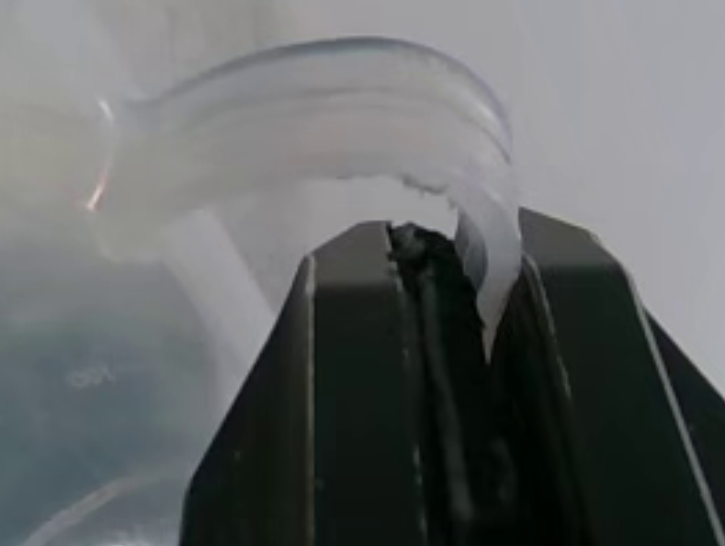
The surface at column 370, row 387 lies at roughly 0.066 metres from the camera.
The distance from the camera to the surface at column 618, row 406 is 0.064 metres.
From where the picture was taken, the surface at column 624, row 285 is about 0.073 metres away.
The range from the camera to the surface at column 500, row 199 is 0.075 metres.
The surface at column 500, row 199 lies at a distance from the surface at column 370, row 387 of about 0.017 metres.
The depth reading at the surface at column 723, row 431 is 0.066 metres.
